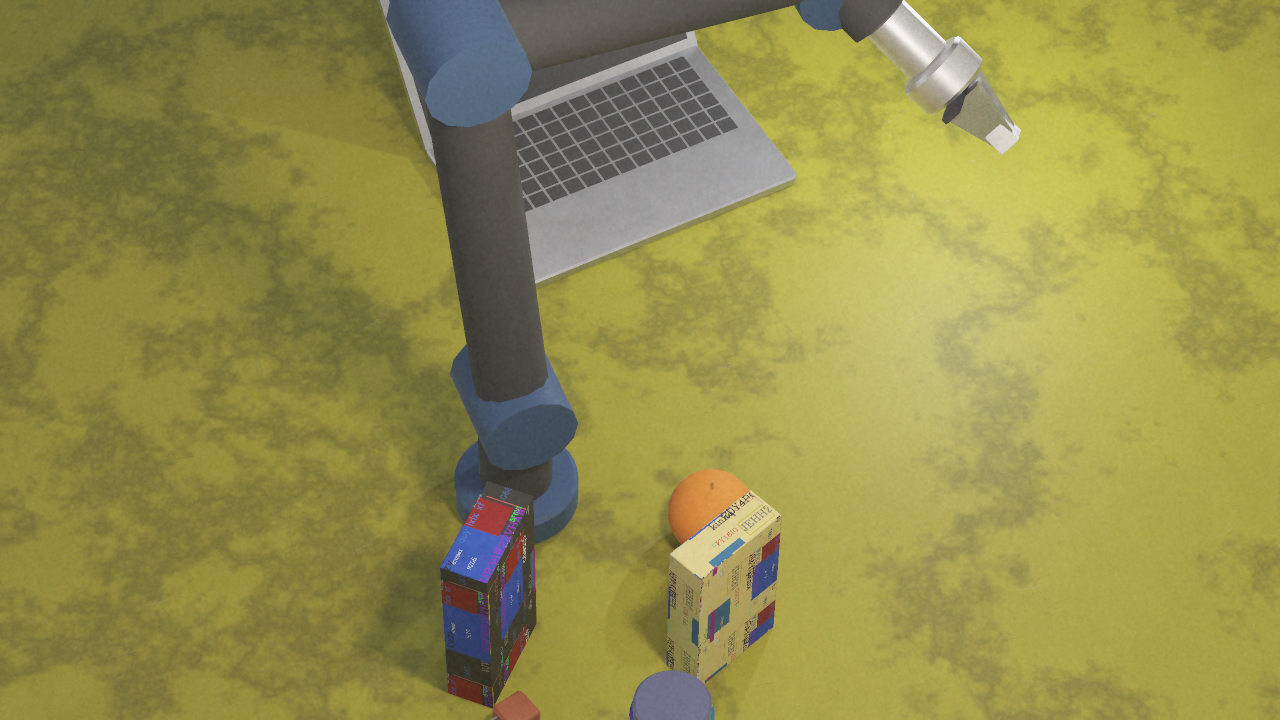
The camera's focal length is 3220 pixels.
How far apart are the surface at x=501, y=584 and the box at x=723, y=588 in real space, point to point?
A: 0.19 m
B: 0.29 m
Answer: A
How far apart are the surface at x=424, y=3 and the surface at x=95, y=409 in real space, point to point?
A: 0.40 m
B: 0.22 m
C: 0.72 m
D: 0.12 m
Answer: C
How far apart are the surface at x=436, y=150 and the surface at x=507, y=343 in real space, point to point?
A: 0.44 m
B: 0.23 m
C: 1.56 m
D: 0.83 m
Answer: B
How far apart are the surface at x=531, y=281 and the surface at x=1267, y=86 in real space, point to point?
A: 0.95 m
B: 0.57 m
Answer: A
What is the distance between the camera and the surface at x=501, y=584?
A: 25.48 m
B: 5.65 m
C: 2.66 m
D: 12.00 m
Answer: C
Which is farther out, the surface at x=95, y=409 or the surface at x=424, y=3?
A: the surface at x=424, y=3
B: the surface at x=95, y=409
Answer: B
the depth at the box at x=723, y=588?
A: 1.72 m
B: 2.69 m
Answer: B
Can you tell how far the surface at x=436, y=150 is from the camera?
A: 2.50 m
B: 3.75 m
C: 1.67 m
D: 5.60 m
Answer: A
